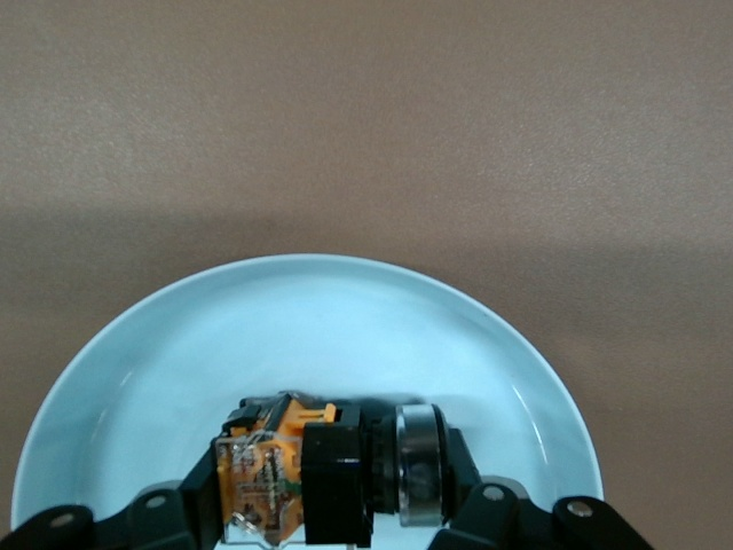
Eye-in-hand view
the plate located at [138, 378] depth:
14.8 centimetres.
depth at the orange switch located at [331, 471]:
12.2 centimetres.
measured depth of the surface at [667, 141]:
14.4 centimetres.
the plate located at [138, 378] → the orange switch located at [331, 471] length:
7.5 centimetres.
